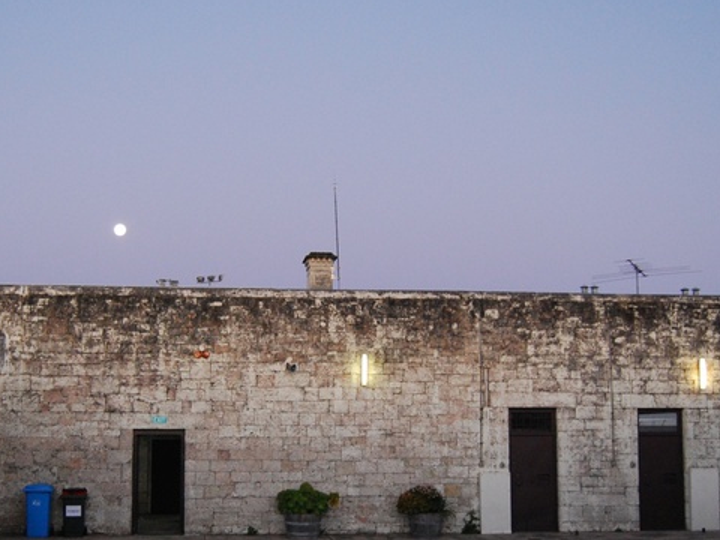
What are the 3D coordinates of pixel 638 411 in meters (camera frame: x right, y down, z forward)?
(5.32, 2.73, 20.79)

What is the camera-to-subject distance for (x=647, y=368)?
20.8m

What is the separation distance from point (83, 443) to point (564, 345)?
9158 mm

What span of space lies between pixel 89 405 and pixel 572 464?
9036mm

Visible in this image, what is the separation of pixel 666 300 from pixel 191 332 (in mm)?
9168

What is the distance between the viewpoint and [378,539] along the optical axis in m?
18.9

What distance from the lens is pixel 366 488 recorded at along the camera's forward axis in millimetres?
19678

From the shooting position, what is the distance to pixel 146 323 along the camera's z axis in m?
19.5

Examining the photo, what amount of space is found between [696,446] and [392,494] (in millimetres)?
5935

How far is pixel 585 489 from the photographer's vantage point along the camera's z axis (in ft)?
66.6

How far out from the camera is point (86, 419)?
62.5 ft

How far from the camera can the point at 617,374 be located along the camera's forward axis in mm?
20695

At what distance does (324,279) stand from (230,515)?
515cm

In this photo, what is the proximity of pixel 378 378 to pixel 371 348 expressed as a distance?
578mm

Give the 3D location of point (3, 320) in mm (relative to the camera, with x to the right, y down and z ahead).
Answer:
(-6441, 909, 19092)

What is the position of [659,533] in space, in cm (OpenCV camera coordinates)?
(553, 488, 2001)

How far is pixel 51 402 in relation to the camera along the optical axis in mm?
19038

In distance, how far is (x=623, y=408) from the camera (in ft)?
67.7
